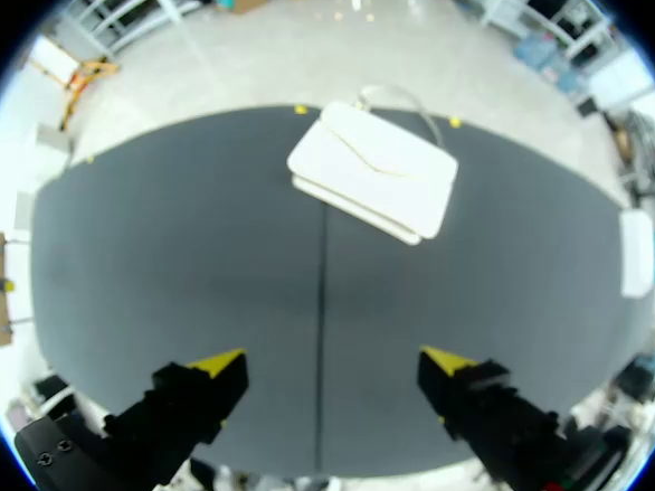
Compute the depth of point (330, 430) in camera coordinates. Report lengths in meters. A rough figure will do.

0.30 m

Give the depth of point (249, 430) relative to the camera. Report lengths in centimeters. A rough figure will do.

30 cm

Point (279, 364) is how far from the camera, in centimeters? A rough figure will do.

32 cm

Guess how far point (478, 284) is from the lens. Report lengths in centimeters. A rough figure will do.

32 cm

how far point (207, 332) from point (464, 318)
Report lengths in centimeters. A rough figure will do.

40 cm

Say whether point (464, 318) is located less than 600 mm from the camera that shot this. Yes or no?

yes

